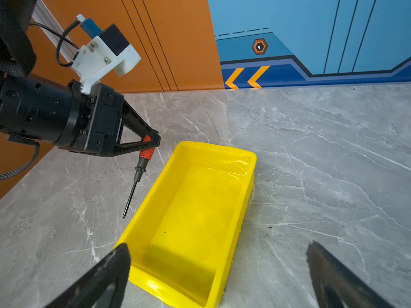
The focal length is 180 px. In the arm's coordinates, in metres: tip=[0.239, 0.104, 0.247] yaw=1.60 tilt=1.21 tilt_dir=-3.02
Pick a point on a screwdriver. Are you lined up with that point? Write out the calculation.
Screwdriver: pixel (138, 172)
Where the gripper would land if it went straight down: (252, 295)
Error right in the picture ≈ -0.134 m
Error up in the picture ≈ 0.125 m
Picture right, in the arm's axes = (cos(yaw), sin(yaw)) = (cos(1.60), sin(1.60)) = (-0.029, 1.000)
Picture up, in the arm's axes = (-sin(yaw), cos(yaw)) = (-1.000, -0.029)
Move = error right × picture right + error up × picture up = -0.134 × (-0.029, 1.000) + 0.125 × (-1.000, -0.029) = (-0.121, -0.138) m
New position = tip + move = (0.239, 0.104) + (-0.121, -0.138) = (0.118, -0.034) m
Length of the move = √((-0.121)² + (-0.138)²) = 0.184 m
Lined up (within 0.02 m)? 0.184 ≥ 0.02, so no
